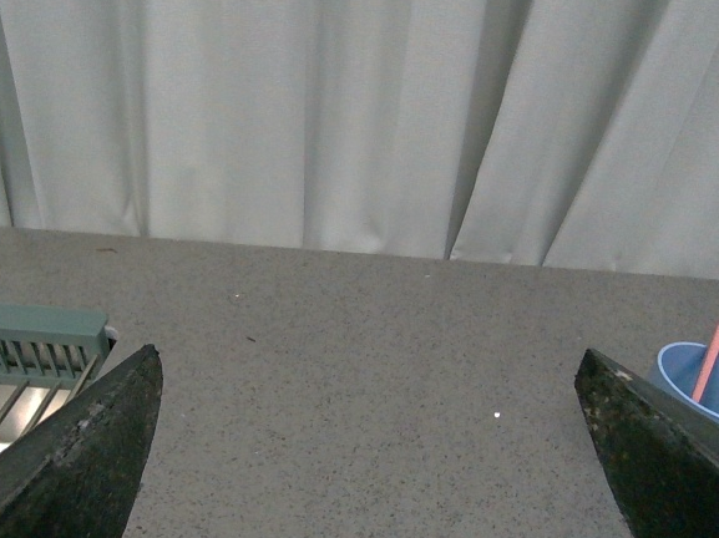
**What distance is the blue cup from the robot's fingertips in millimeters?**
I'd put it at 391 mm.

